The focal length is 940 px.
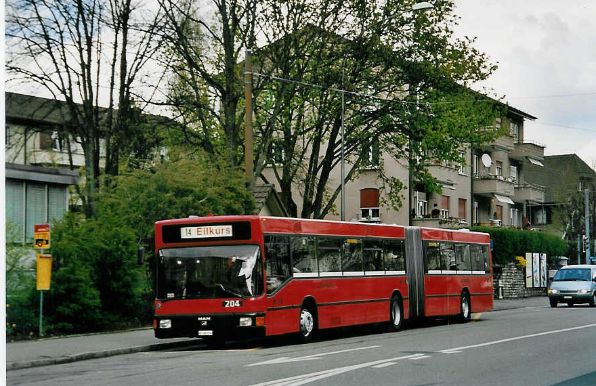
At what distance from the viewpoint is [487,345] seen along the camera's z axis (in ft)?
59.4

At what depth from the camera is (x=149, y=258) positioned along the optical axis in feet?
79.2

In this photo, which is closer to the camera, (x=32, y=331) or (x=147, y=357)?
(x=147, y=357)

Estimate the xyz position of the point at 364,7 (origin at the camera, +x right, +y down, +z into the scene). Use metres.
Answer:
(2.46, -6.90, 34.89)

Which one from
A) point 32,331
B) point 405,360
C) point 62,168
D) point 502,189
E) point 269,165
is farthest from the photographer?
point 502,189

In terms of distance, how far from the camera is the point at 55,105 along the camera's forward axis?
3049cm

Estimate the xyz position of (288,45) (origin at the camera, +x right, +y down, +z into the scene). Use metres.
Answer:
(-0.35, -5.33, 33.74)

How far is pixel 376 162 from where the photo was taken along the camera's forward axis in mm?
37899

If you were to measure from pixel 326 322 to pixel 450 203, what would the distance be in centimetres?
3836

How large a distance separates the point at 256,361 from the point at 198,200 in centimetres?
1160

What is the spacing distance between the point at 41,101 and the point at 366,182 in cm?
2788

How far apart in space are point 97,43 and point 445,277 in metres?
13.8

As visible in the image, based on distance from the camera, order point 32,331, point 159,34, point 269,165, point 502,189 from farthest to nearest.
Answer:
1. point 502,189
2. point 269,165
3. point 159,34
4. point 32,331

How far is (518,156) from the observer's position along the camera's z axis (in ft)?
221

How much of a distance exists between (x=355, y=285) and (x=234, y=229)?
14.9 ft

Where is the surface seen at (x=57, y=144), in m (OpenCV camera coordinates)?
(-12.87, -2.59, 50.11)

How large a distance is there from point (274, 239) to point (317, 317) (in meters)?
2.33

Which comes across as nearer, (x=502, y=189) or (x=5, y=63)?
(x=5, y=63)

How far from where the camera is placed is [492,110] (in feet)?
121

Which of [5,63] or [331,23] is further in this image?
[331,23]

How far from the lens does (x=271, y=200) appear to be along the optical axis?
1433 inches

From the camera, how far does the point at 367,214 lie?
2213 inches

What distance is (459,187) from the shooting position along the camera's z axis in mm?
59110
